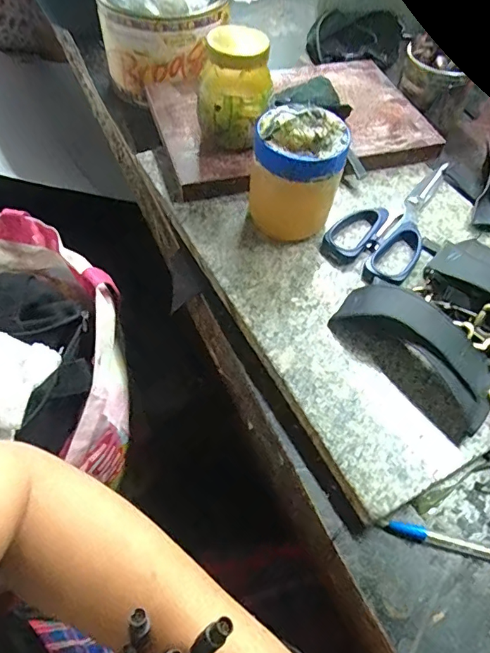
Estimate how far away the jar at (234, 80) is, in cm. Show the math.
Edges: (245, 26), (226, 150)
Actual span across the line of sight ≈ 11.4 cm
Apparent span = sqrt((245 - 226)^2 + (150 - 26)^2) = 125 px
Focal length ≈ 470 px
Distance from the camera = focal length * actual span / apparent span = 470 * 11.4 / 125 = 42.9 cm
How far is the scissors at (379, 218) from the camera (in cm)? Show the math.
Edges: (320, 247), (442, 180)
Actual span across the line of sight ≈ 13.2 cm
Apparent span = sqrt((442 - 320)^2 + (247 - 180)^2) = 139 px
Distance from the camera = focal length * actual span / apparent span = 470 * 13.2 / 139 = 44.6 cm
